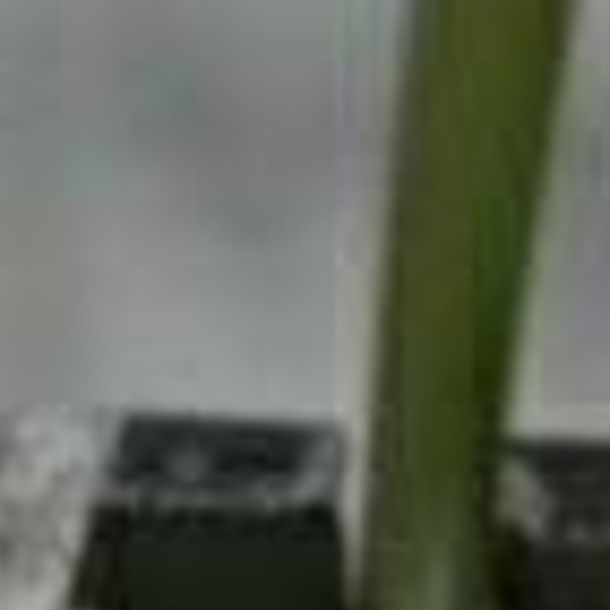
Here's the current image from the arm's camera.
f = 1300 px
Operator: From the camera, how far is the point at 4,244, in m?
Robot: 0.172
Operator: From the camera, how far is the point at 47,12, in m?
Robot: 0.157
Operator: From the camera, how far is the point at 313,184, in m?
Robot: 0.167
Operator: From the camera, how far is the point at 236,90, in m?
Robot: 0.161
